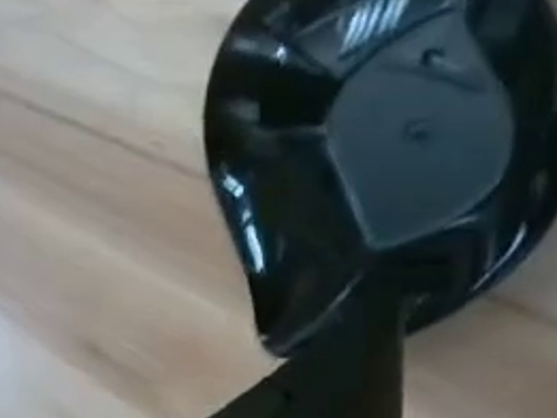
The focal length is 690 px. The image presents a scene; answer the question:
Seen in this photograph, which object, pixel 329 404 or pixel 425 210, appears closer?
pixel 329 404

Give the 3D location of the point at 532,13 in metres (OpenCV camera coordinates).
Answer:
(0.050, -0.039, 0.131)

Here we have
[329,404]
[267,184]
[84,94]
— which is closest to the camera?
[329,404]

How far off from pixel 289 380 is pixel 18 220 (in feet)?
0.696

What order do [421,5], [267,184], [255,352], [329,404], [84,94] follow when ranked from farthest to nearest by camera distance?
[84,94] → [255,352] → [267,184] → [421,5] → [329,404]

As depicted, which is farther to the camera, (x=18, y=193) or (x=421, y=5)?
(x=18, y=193)

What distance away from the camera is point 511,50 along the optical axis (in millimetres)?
133

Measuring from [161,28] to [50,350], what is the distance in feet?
0.382

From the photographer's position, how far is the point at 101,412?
240 mm

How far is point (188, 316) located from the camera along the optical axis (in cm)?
21.4

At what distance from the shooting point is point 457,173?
0.450 feet

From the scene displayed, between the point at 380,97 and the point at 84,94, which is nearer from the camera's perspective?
the point at 380,97

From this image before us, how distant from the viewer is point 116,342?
0.235 m

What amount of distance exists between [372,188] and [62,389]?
15.2 centimetres

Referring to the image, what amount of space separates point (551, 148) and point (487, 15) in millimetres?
30

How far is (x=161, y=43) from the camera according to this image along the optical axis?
0.219 meters

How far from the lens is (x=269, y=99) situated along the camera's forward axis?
0.162 metres

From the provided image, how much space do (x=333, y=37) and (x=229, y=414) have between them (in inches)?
3.96

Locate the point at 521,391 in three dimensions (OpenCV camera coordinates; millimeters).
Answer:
(54, 41, 147)

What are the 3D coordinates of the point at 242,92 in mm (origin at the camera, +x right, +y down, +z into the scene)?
(-7, -27, 166)

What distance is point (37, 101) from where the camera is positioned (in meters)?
0.259

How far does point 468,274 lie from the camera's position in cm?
13.6

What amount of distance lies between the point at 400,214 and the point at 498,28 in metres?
0.043
